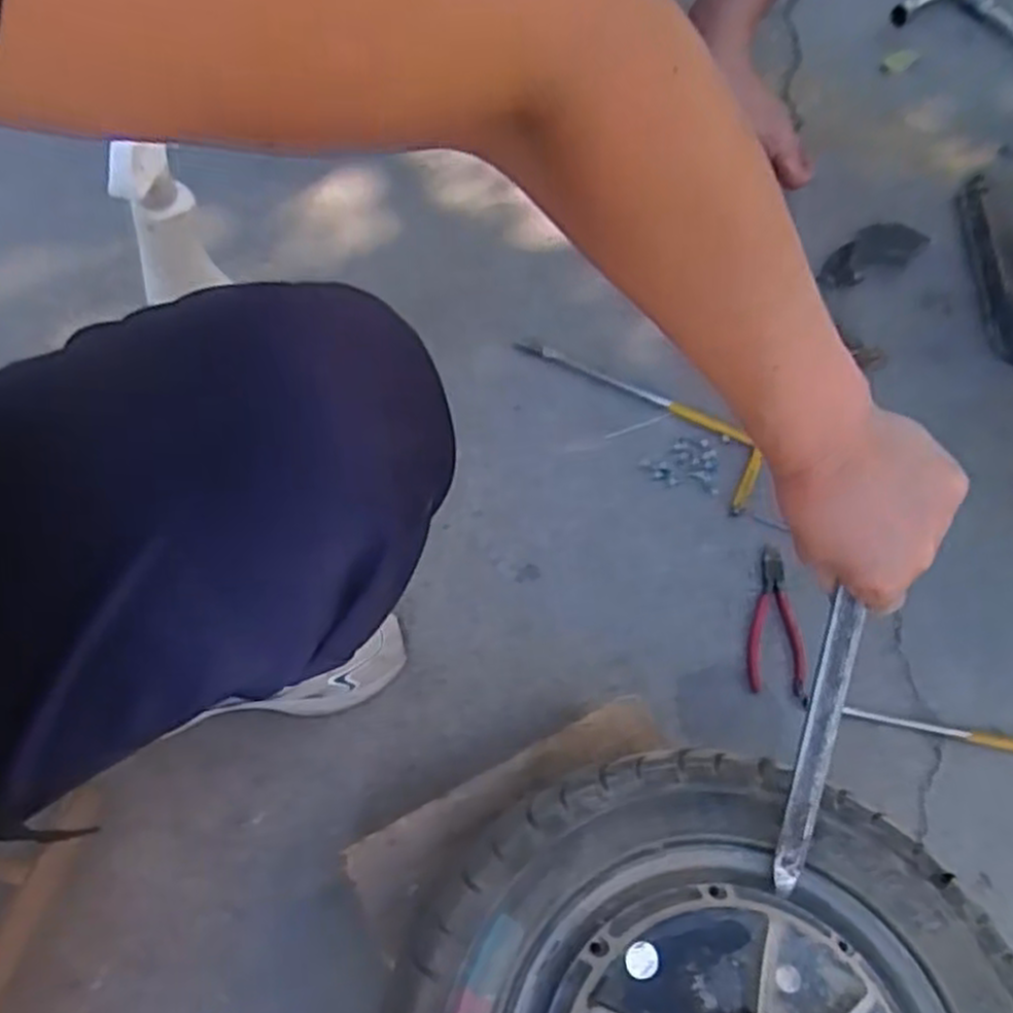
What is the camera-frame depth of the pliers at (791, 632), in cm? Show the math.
Edge pixels: (764, 547), (802, 707)
True span across the line of sight ≈ 15.6 cm
Span in the image = √((802 - 764)² + (707 - 547)²) = 164 px
Focal length ≈ 790 px
Distance from the camera = focal length × true span / span in the image = 790 × 15.6 / 164 = 75.1 cm
